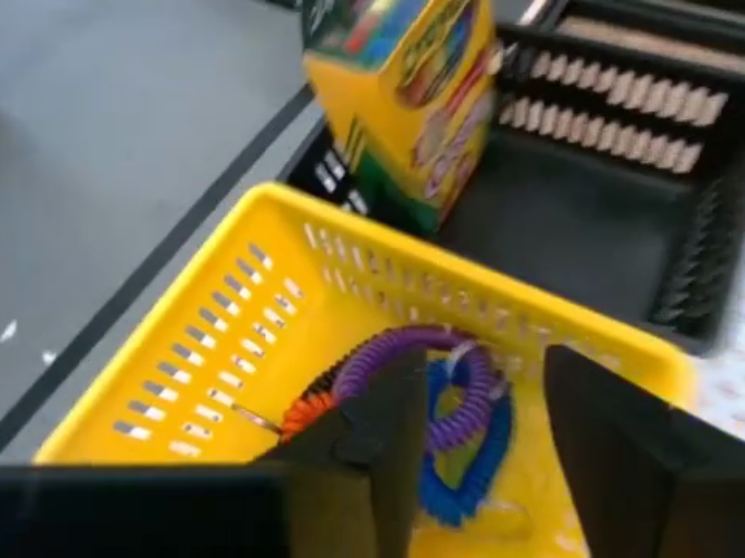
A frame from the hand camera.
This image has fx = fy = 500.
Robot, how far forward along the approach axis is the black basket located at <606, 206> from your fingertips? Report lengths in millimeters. 123mm.
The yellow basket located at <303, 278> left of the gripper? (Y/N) Y.
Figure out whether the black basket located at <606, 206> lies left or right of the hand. Right.
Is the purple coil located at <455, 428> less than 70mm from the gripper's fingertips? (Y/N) Y.
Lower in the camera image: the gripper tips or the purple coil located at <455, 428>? The purple coil located at <455, 428>.
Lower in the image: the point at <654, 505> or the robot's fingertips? The point at <654, 505>.
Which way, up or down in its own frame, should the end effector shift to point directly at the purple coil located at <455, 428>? Down.
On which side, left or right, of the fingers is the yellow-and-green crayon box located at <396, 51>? Left.
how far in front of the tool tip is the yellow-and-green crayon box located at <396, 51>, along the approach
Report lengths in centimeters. 6.0cm.
